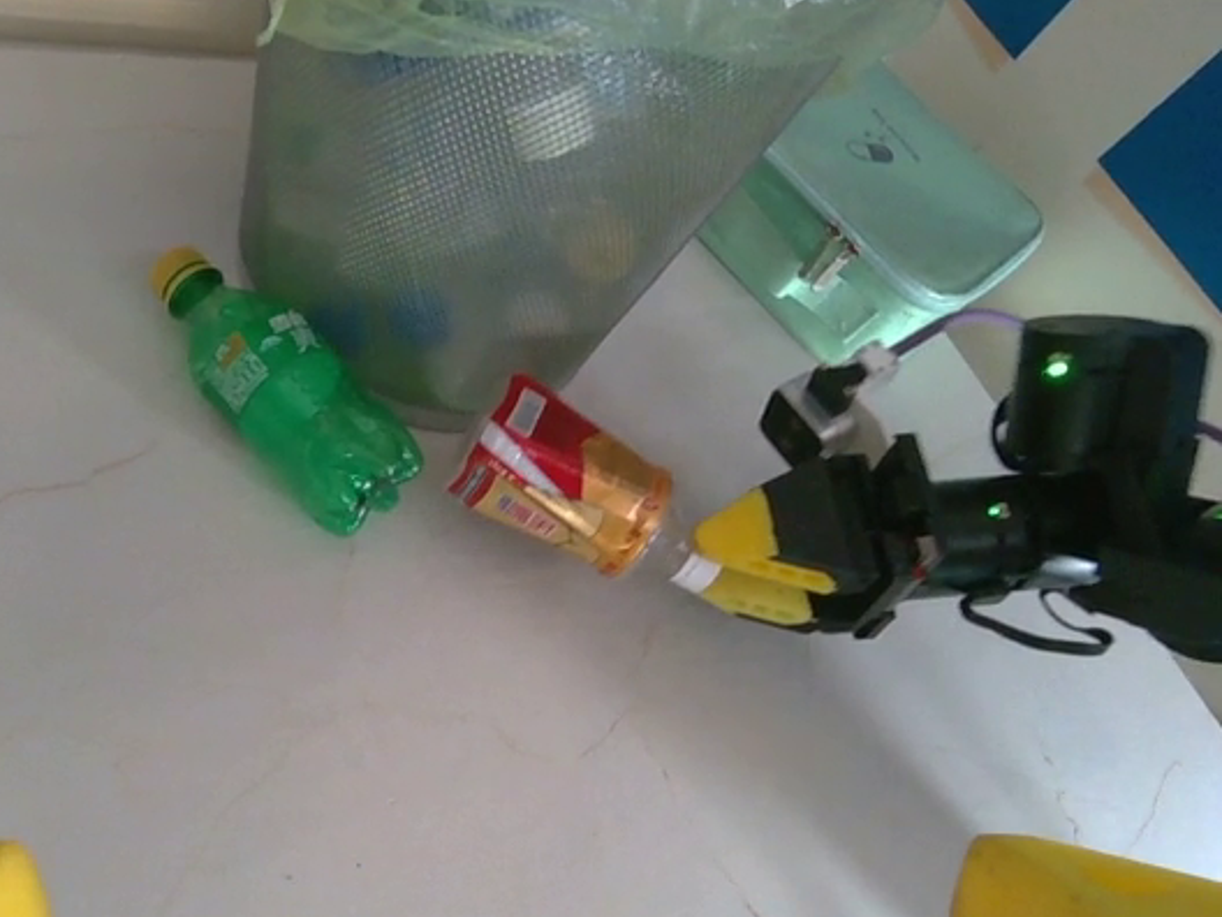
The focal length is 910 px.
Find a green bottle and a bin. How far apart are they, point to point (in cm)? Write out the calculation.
Green bottle: at (278, 399), depth ≈ 41.0 cm
Bin: at (484, 202), depth ≈ 35.8 cm
Gap in the image plane ≈ 11.6 cm
Depth gap = 41.0 - 35.8 = 5.2 cm
Distance = sqrt(gap in the image plane^2 + depth gap^2) = sqrt(11.6^2 + 5.2^2) = 12.7 cm
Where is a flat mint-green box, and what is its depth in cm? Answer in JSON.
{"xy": [875, 188], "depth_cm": 62.3}
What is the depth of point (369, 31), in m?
0.31
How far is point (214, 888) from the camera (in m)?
0.35
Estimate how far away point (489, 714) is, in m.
0.43
